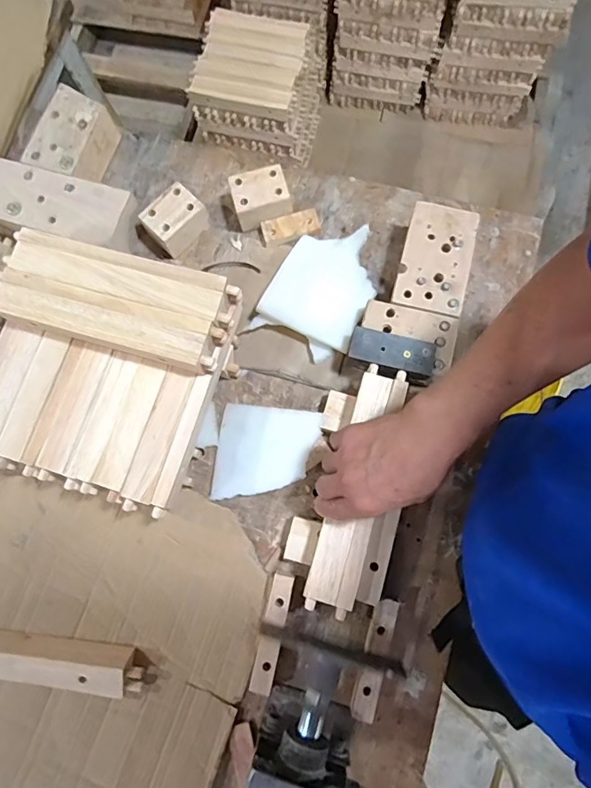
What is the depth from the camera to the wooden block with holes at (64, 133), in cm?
67.5
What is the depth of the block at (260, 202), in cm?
64.3
